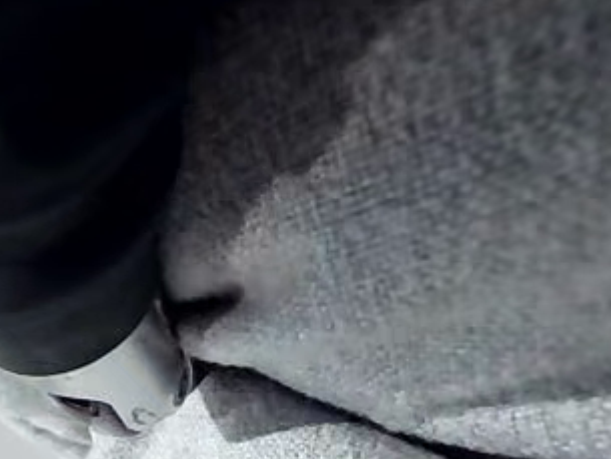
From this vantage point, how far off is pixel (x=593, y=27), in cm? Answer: 6.0 cm
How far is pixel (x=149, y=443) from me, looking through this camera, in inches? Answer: 4.0 in
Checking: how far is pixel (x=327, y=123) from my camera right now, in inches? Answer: 2.7 in
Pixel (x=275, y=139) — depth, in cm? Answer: 7.0 cm
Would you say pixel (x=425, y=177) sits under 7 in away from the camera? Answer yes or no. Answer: yes
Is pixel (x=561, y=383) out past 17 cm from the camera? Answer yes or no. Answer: no
